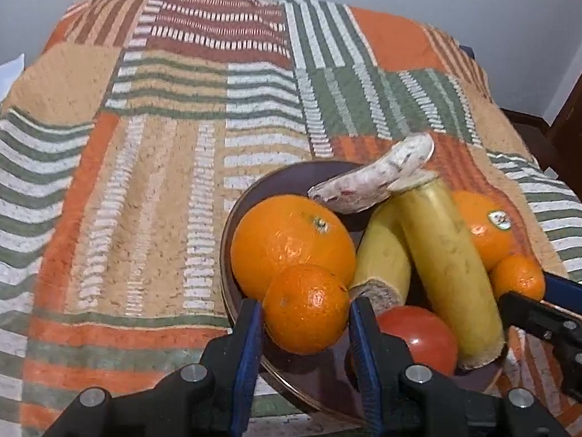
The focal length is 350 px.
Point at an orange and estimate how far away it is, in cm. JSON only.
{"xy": [286, 230], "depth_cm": 15.5}
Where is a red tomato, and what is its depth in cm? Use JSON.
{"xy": [426, 334], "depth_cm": 14.0}
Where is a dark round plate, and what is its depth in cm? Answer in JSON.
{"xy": [318, 382], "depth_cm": 14.7}
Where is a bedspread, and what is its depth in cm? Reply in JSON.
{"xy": [47, 263], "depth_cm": 15.7}
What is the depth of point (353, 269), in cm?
17.1
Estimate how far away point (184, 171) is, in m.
0.24
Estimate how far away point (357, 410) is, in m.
0.14
